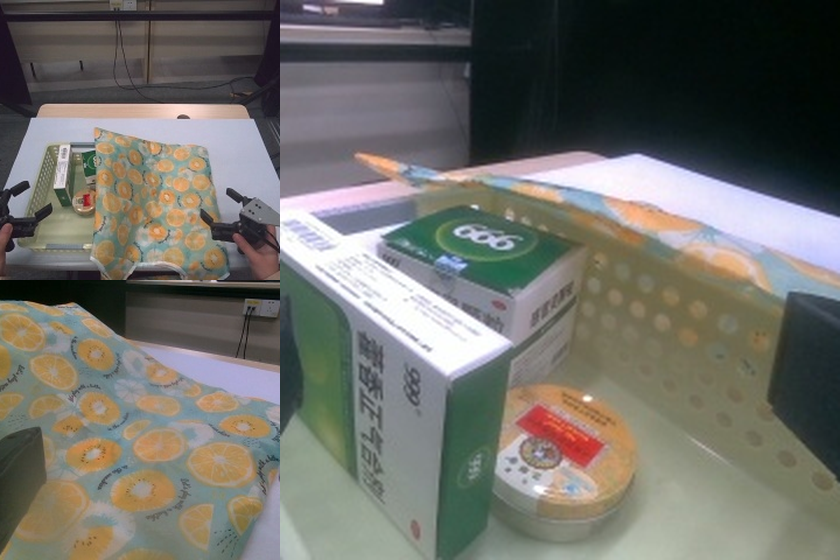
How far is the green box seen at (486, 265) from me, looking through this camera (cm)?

About 24.0 cm

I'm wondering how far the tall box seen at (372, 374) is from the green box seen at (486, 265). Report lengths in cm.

About 8.6 cm

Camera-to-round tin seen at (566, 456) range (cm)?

About 21.6 cm

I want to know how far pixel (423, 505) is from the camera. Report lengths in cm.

About 17.5 cm

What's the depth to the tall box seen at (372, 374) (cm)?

About 17.1 cm

